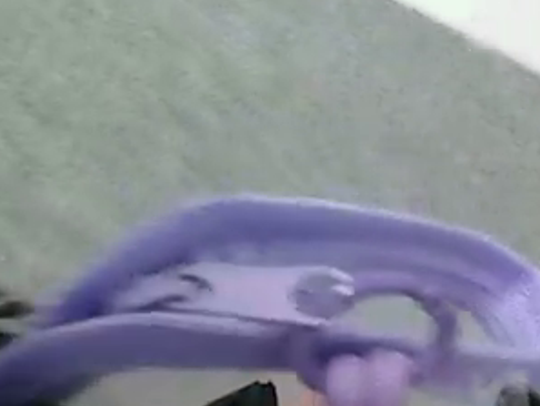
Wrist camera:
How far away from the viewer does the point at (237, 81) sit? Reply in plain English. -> I'd say 18.0 inches.
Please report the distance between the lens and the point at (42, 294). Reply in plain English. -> Around 14.2 inches.
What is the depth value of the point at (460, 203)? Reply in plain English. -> I'd say 16.4 inches.
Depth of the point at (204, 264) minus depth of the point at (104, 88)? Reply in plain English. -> Roughly -13.0 inches.
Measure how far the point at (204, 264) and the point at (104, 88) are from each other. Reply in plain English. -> That's roughly 13.6 inches.
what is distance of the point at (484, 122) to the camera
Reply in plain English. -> Depth: 18.0 inches.
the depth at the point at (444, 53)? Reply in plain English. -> Maybe 19.3 inches.
